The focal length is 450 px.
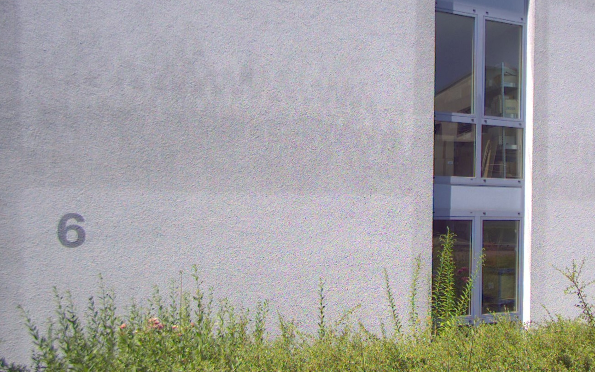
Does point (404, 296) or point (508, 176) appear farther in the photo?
point (508, 176)

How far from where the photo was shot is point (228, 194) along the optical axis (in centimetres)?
620

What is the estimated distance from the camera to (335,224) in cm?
652

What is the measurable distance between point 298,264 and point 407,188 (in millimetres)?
2018

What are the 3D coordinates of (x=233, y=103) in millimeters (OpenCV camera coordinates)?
(-825, -1042, 6262)

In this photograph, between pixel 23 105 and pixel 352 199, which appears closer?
pixel 23 105

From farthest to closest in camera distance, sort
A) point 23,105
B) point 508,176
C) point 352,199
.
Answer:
point 508,176, point 352,199, point 23,105

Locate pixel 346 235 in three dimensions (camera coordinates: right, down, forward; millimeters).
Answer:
(713, 690, 6540)

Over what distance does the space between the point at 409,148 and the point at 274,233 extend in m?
2.40

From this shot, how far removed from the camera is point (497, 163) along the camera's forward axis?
768cm

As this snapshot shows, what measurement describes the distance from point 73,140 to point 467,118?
5.65 metres

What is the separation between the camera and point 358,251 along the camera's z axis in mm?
6586

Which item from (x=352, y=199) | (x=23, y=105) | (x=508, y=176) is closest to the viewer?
(x=23, y=105)

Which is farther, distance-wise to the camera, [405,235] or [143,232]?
[405,235]

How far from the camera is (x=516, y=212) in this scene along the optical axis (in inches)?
295

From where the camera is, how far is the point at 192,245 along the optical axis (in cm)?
604

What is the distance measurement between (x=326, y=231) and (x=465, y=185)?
2534 millimetres

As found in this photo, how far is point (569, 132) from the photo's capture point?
757cm

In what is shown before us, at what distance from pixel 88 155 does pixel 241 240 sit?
2.07 metres

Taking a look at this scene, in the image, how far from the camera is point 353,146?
6.63 m

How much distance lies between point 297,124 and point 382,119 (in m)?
1.29

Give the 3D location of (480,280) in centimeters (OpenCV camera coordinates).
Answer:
(336, 165, 793)

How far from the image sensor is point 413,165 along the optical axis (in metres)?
6.86
